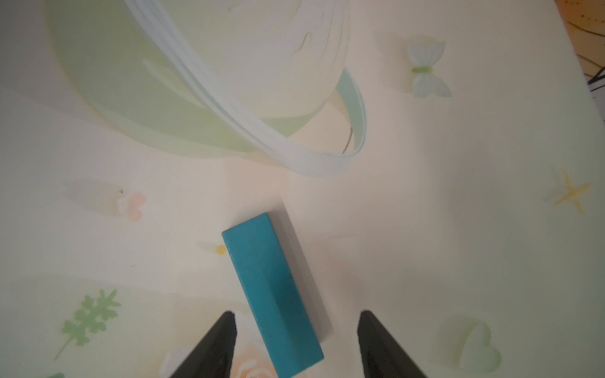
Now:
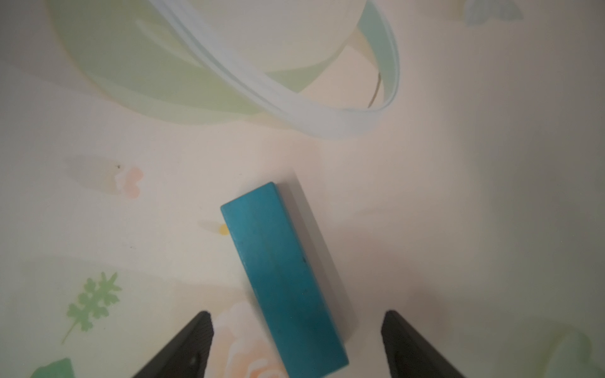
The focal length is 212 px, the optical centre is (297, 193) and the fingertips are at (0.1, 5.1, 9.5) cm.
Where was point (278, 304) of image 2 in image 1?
[269, 313]
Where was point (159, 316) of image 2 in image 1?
[158, 329]
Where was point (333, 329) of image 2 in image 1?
[313, 331]
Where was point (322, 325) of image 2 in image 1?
[304, 329]
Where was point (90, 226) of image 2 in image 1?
[90, 246]
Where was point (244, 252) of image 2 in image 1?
[241, 270]
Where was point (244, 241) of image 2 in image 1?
[241, 261]
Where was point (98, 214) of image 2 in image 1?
[99, 235]
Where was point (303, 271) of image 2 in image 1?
[290, 285]
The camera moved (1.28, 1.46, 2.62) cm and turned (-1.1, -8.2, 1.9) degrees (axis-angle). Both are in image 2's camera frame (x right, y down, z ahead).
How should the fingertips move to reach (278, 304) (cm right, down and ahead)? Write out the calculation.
In image 1: (269, 313)
Lens distortion: small
With the camera's turn undone = (269, 313) rotated by (1.1, 8.2, -1.9) degrees = (303, 307)
Parallax in x = 303 - 278 = 25 px
Pixels from centre = 303 - 297 = 6 px
Depth = (focal length × move right - pixels from centre × move ahead) / parallax = (212 × 1.28 - 6 × 2.62) / 25 = (271.36 - 15.72) / 25 = 255.64 / 25 = 10.2 cm
Right of the camera ≈ -0.9 cm
Down from the camera ≈ 5.0 cm
From the fingertips = (right, down, depth) - fingertips = (-0.9, 5.0, 10.2) - (0.1, 5.1, 9.5) = (-1.0, -0.1, 0.7) cm
If I closed now, would that point be between the fingertips? maybe
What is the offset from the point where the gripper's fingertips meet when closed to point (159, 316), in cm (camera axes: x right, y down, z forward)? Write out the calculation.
In image 1: (158, 329)
Lens distortion: small
With the camera's turn undone = (158, 329) rotated by (1.1, 8.2, -1.9) degrees = (203, 317)
Parallax in x = 203 - 159 = 44 px
Pixels from centre = 203 - 297 = -94 px
Depth = (focal length × move right - pixels from centre × move ahead) / parallax = (212 × 1.28 - (-94) × 2.62) / 44 = (271.36 - (-246.28)) / 44 = 517.64 / 44 = 11.8 cm
Right of the camera ≈ -7.7 cm
Down from the camera ≈ 6.4 cm
From the fingertips = (right, down, depth) - fingertips = (-7.7, 6.4, 11.8) - (0.1, 5.1, 9.5) = (-7.8, 1.3, 2.3) cm
If I closed now, would that point be between the fingertips? no
